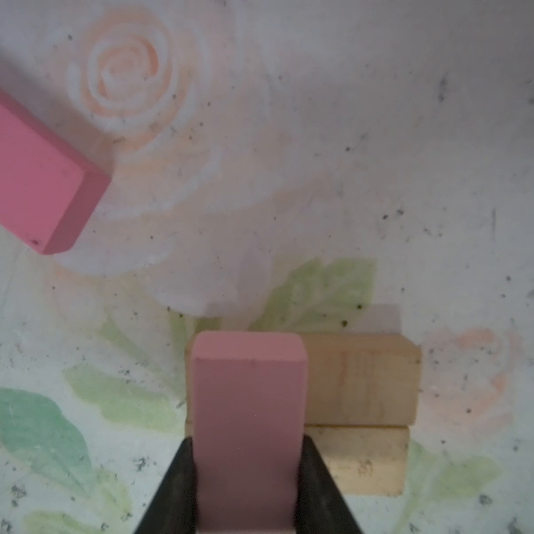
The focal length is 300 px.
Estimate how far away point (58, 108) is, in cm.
9.7
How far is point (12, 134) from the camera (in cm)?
8.5
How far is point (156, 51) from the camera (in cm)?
9.2
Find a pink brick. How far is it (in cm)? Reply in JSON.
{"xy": [247, 368], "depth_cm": 7.5}
